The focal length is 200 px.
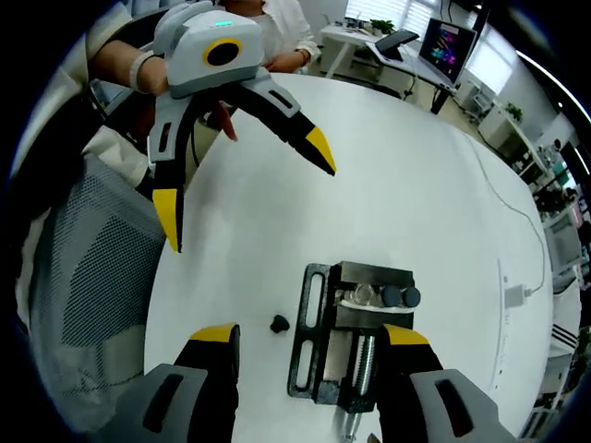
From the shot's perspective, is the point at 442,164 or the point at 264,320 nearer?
the point at 264,320

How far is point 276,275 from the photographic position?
20.7 centimetres

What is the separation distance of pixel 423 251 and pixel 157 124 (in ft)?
1.064

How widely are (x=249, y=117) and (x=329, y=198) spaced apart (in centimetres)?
22.5

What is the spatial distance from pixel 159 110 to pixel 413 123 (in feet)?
1.636

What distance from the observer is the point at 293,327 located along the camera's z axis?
0.187 metres

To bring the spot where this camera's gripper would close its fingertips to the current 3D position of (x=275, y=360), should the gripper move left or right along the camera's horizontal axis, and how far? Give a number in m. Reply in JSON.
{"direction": "left", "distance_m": 0.033}

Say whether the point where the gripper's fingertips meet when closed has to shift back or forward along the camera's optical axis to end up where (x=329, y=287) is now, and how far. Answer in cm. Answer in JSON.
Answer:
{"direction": "forward", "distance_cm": 7.3}

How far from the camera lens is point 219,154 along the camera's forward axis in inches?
10.53

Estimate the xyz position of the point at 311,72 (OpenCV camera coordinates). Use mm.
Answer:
(103, -2161, 1964)

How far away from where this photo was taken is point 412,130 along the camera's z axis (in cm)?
35.3

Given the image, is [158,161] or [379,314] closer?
[158,161]

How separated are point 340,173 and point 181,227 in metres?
0.221

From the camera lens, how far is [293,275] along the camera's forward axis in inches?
8.22

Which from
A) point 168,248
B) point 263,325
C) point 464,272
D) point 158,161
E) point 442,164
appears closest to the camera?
point 158,161

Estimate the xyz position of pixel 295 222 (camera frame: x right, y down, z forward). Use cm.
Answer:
(-1.1, -1.3, 23.3)

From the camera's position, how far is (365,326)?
153 millimetres

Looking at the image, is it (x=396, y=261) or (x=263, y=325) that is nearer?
(x=263, y=325)

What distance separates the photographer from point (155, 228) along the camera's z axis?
0.208 m

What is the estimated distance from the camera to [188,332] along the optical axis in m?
0.170

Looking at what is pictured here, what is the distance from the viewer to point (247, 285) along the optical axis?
0.199 m

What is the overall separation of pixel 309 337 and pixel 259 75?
25.2cm

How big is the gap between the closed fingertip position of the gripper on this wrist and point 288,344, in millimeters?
78

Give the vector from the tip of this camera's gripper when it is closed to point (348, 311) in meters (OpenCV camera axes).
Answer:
(0.035, 0.006, 0.032)

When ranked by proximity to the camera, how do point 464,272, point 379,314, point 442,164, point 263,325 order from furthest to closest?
point 442,164
point 464,272
point 263,325
point 379,314

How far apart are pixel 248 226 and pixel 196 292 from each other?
9.9 cm

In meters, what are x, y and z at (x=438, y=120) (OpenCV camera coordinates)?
(0.402, -0.340, 0.411)
